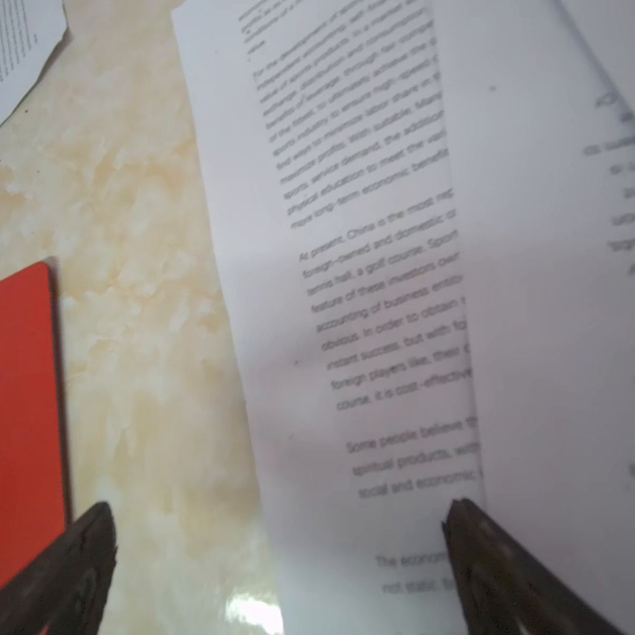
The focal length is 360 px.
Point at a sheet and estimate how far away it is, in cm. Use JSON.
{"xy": [312, 80], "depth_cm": 14.2}
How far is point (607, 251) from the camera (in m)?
0.10
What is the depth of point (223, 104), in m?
0.16
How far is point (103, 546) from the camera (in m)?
0.09
